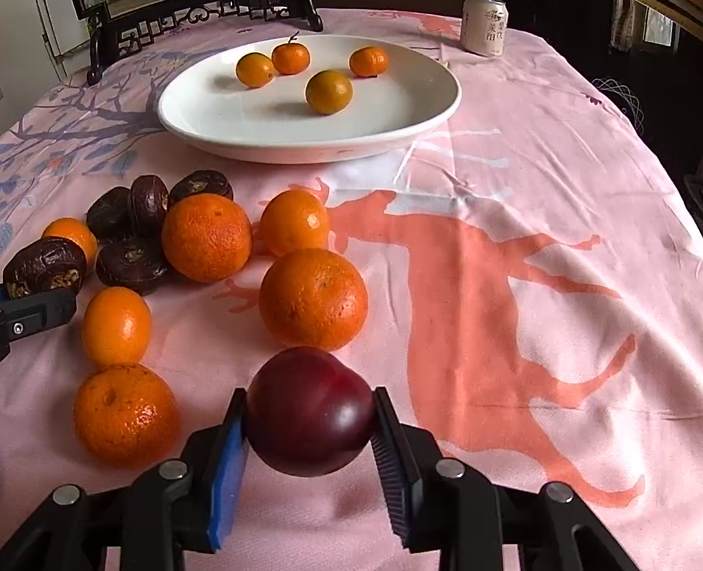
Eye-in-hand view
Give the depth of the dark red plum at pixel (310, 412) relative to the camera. About 9.6 cm from the camera.
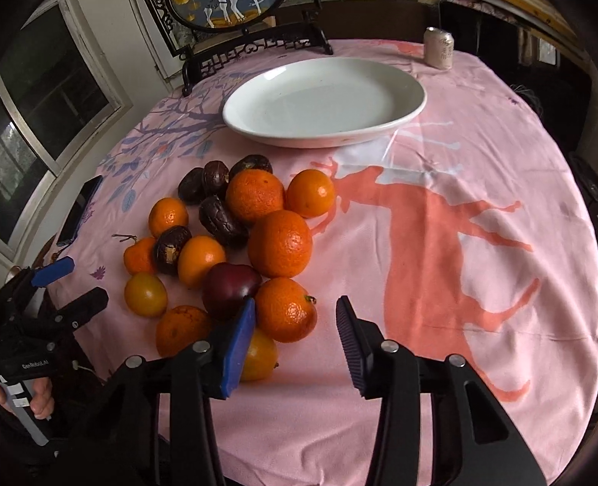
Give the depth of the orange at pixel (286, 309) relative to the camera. About 11.5 cm from the camera.
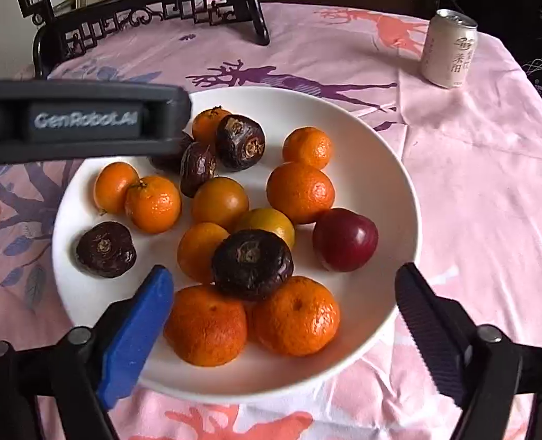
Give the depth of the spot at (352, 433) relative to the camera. About 15.0 cm from the camera.
